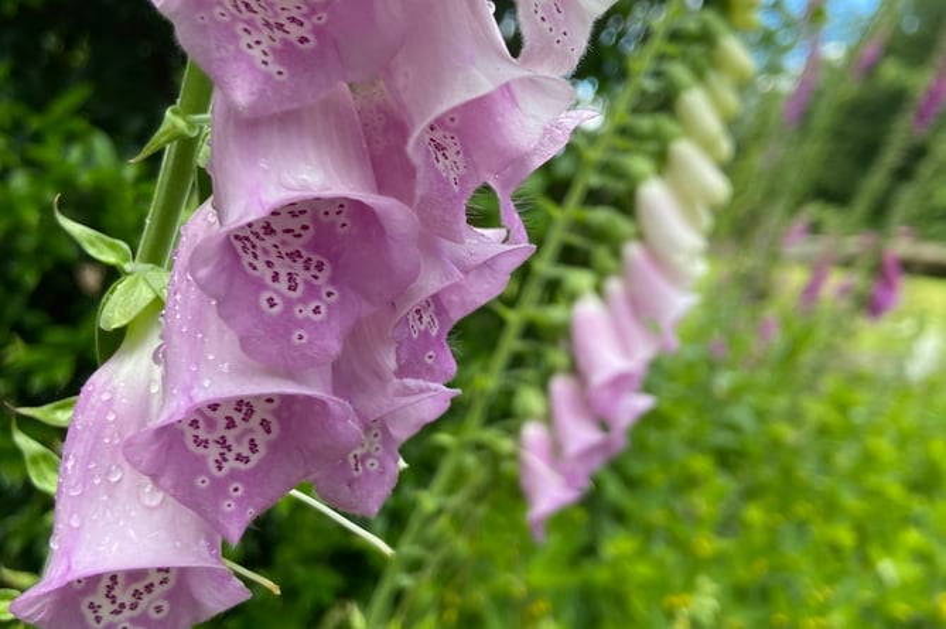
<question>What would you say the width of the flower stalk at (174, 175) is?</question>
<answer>5 mm</answer>
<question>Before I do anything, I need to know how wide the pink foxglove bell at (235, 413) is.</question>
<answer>30 mm</answer>
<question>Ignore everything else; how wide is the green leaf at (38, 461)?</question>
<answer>5 mm</answer>
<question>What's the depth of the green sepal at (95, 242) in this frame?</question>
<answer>215 mm</answer>
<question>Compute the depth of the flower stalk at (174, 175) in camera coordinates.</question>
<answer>204 mm</answer>
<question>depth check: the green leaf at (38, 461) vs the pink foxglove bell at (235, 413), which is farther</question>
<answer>the green leaf</answer>
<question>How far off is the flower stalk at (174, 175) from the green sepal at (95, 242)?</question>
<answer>21 mm</answer>
